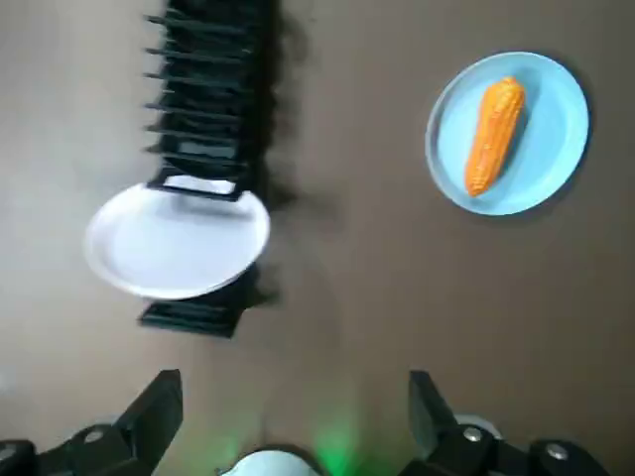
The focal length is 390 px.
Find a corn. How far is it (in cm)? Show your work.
Position in the image: (493, 134)
Opposite edges: (473, 195), (510, 78)
Size in pixels = sqrt((510 - 473)**2 + (195 - 78)**2) = 123 px
True size ~ 13.3 cm
Depth = focal length * true size / size in pixels = 390 * 13.3 / 123 = 42.2 cm
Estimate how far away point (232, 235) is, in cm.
43.9
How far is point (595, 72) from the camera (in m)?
0.44
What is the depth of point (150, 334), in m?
0.56
